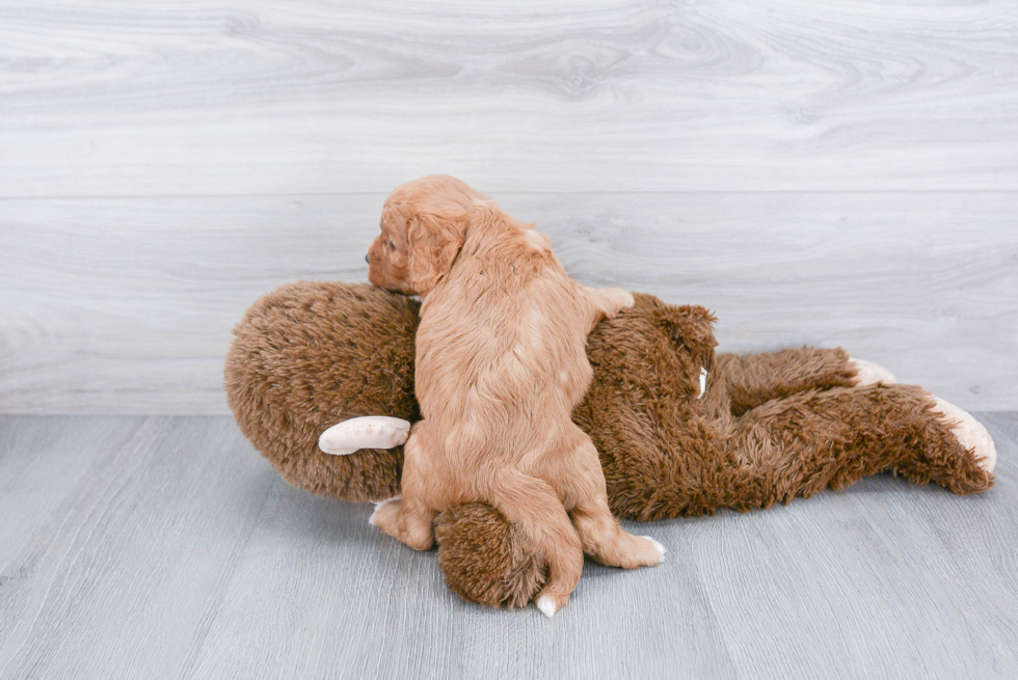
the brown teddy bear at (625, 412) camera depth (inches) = 29.3
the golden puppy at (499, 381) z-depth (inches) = 25.9
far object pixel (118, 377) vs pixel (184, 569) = pixel (118, 377)
